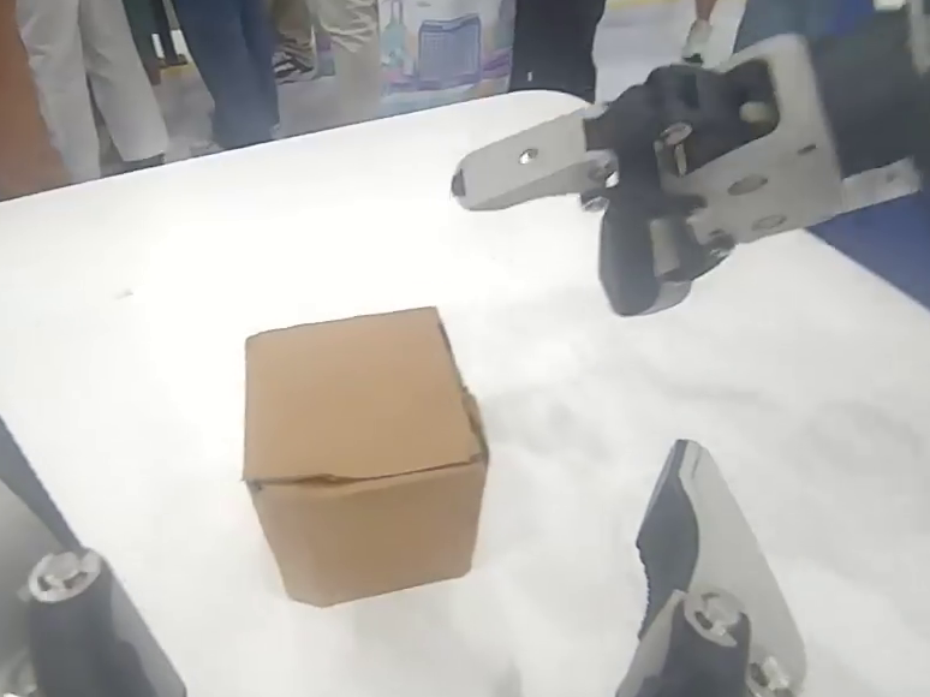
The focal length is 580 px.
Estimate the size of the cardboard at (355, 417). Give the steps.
Actual span ≈ 11.3 cm
Opposite edges: (334, 321), (393, 589)
Span in the image = √((393 − 334)² + (589 − 321)²) = 274 px
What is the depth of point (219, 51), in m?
1.547
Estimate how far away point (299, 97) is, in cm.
217.1
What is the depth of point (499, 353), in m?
0.345
